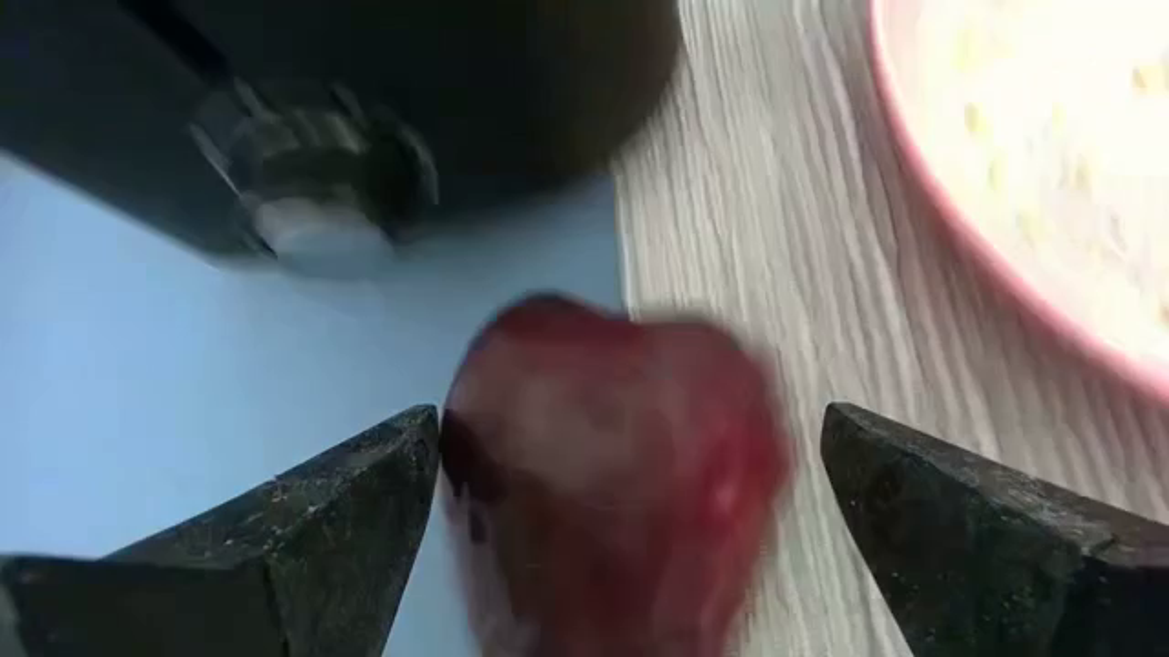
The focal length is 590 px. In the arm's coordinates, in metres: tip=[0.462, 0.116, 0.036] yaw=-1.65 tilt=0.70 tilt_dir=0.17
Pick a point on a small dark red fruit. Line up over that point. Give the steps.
Small dark red fruit: at (612, 477)
Going straight down, the gripper lands at: (643, 437)
Gap right in the picture ≈ -0.002 m
Gap up in the picture ≈ -0.009 m
Picture right, in the arm's axes = (cos(yaw), sin(yaw)) = (cos(-1.65), sin(-1.65)) = (-0.079, -0.997)
Picture up, in the arm's axes = (-sin(yaw), cos(yaw)) = (0.997, -0.079)
Move = gap right × picture right + gap up × picture up = -0.002 × (-0.079, -0.997) + (-0.009) × (0.997, -0.079) = (-0.009, 0.003) m
Goal = tip + move = (0.462, 0.116) + (-0.009, 0.003) = (0.453, 0.119) m
Distance to move = √((-0.009)² + 0.003²) = 0.009 m
Lined up before moving (within 0.02 m)? 0.009 < 0.02, so yes
